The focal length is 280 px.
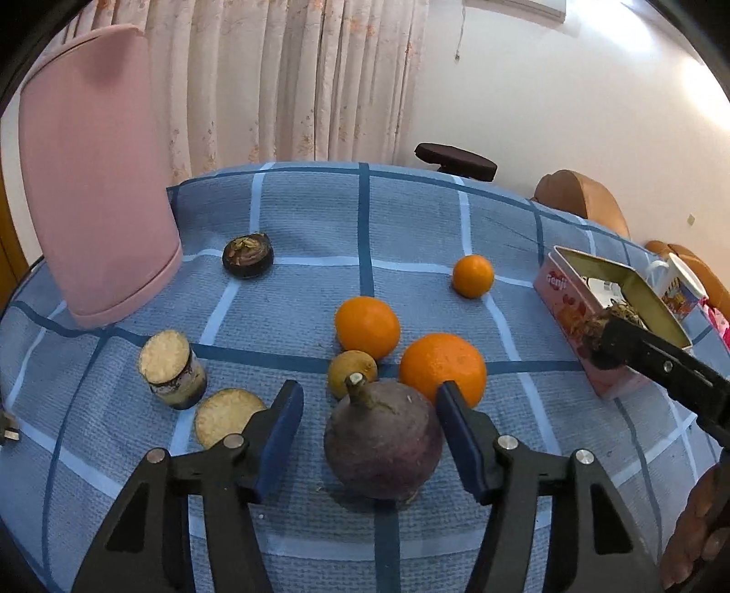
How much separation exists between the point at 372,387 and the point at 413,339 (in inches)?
3.36

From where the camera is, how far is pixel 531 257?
0.909 ft

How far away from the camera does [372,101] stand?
1511mm

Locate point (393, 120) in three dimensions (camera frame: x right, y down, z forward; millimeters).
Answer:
(198, -1478, 1765)

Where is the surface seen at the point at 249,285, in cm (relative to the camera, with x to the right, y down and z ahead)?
(-9.2, -2.2, 20.6)

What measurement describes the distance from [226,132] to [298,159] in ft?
1.326

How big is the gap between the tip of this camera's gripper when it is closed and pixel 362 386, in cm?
3.9

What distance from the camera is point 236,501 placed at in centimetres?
5.1

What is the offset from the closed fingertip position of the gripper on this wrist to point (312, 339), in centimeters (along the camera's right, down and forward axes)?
(-3.4, -1.9, 4.5)

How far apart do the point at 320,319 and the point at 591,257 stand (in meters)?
0.308

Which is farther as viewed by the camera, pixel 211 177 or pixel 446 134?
pixel 446 134

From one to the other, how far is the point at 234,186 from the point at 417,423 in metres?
0.266

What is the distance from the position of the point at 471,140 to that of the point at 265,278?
2523 mm

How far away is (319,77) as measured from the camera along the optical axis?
3.190 feet

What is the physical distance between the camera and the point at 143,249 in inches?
6.40

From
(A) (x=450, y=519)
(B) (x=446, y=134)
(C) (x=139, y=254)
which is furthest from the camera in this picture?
(B) (x=446, y=134)

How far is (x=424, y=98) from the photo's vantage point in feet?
6.176

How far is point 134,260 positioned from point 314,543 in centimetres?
22.0

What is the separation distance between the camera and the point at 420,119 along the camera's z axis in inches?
79.86

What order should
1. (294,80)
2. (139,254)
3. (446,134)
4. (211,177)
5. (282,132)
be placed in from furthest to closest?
(446,134), (282,132), (294,80), (211,177), (139,254)

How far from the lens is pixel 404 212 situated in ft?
0.852

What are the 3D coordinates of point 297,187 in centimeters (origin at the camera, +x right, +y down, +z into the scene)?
(-6.8, -12.3, 24.6)

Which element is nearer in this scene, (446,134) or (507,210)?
(507,210)

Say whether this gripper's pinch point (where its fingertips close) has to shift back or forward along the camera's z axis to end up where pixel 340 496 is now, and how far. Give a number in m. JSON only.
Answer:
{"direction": "back", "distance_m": 0.022}

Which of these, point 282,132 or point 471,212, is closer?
point 471,212

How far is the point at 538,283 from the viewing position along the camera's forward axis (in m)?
0.251

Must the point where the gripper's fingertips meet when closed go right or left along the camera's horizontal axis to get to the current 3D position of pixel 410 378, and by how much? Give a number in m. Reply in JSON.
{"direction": "right", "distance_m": 0.021}
